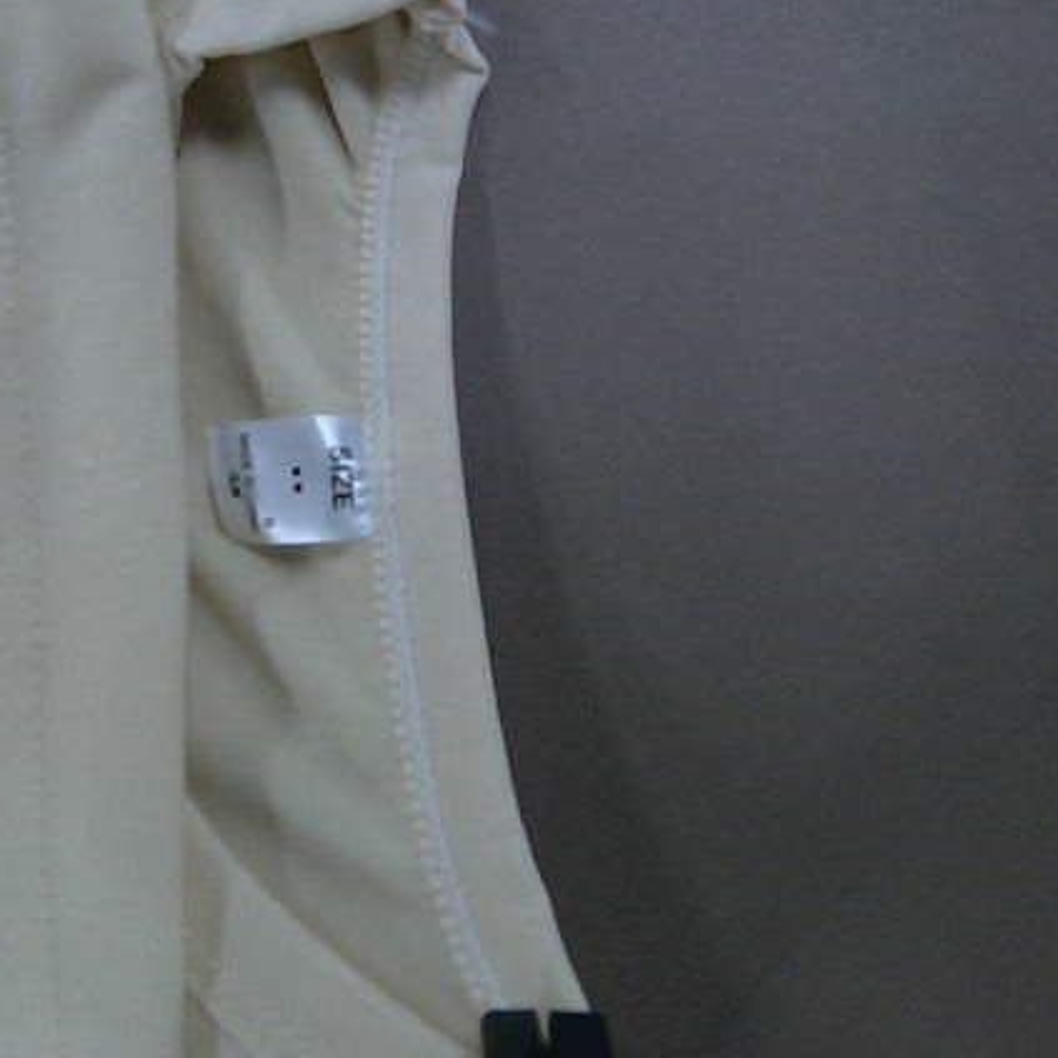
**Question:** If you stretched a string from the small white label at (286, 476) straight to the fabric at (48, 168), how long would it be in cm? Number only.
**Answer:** 5.9

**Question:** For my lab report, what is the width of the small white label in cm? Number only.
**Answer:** 2.5

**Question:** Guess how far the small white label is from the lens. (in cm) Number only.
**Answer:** 18.6

